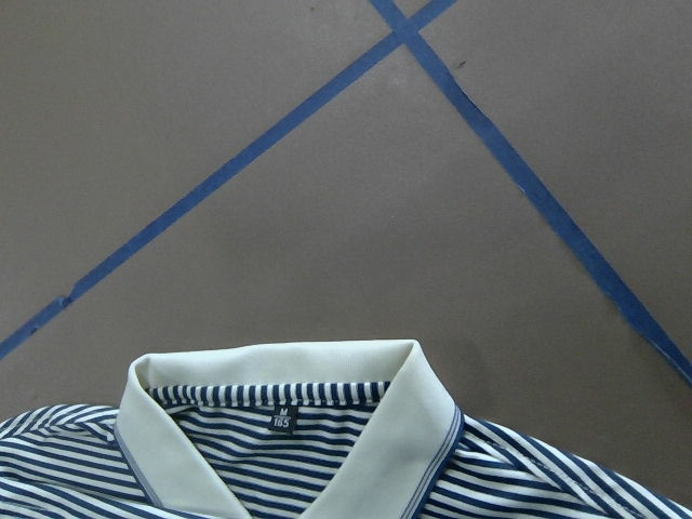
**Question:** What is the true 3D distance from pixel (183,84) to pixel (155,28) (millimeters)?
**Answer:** 52 mm.

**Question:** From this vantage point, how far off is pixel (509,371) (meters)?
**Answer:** 0.237 m.

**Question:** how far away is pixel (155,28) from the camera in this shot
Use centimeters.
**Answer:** 33.8 cm.

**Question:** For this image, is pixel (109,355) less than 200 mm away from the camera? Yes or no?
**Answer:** No.

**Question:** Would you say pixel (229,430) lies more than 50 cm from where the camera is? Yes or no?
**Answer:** No.

